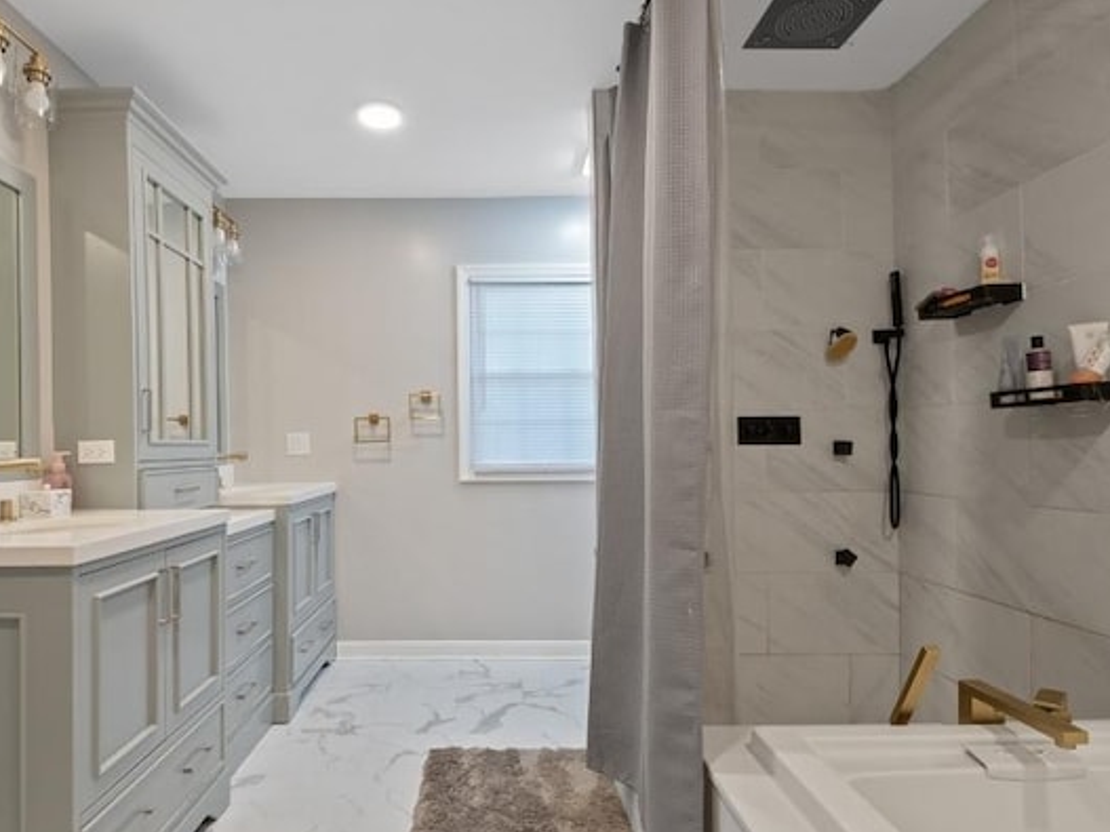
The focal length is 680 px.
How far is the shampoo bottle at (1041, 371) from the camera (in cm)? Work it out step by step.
Opposite edges: (1039, 334), (1040, 400)
True size ≈ 16.4 cm
Apparent size = √((1040 - 1039)² + (400 - 334)²) = 66 px
Depth = focal length · true size / apparent size = 680 · 16.4 / 66 = 169.0 cm
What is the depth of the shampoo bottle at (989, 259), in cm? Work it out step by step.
Opposite edges: (988, 234), (990, 283)
True size ≈ 13.6 cm
Apparent size = √((990 - 988)² + (283 - 234)²) = 49 px
Depth = focal length · true size / apparent size = 680 · 13.6 / 49 = 188.7 cm
